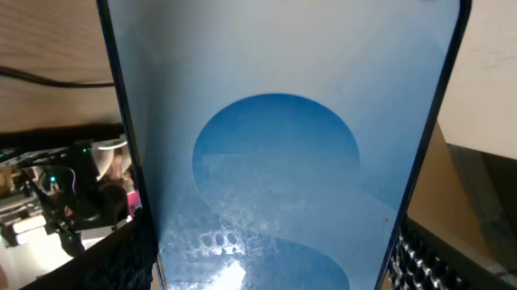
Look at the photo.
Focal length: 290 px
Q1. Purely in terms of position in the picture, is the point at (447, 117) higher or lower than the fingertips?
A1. Higher

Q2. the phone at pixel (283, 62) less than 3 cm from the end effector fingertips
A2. Nope

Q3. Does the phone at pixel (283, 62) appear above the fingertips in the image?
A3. Yep

